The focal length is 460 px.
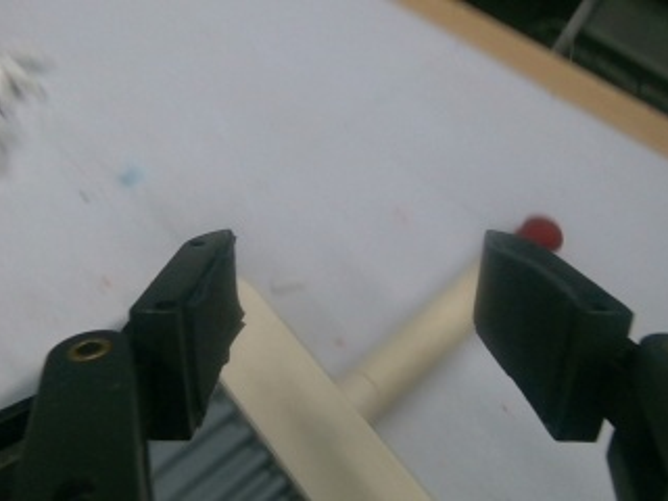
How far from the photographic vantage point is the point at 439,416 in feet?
0.604

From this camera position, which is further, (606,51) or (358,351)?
(606,51)

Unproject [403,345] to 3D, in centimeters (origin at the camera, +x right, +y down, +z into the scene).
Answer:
(2.9, 4.0, 19.1)

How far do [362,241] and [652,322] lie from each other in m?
0.153

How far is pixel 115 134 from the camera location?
23.4cm

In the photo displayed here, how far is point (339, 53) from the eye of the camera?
31.7 centimetres

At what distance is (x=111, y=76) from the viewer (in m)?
0.260

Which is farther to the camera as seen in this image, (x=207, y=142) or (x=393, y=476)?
(x=207, y=142)

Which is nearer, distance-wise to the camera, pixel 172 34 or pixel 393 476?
pixel 393 476

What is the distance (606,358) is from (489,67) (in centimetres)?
32.0

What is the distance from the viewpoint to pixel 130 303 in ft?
0.605

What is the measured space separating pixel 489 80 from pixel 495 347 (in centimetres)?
29.0

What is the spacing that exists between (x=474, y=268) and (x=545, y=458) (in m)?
0.088

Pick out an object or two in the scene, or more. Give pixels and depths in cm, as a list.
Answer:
- handle (422, 341): 19.4 cm

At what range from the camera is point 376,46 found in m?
0.330

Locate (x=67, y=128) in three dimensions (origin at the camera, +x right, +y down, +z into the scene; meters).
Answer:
(-0.139, -0.064, 0.231)

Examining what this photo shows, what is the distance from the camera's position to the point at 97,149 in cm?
22.7

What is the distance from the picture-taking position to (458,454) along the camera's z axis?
177 mm
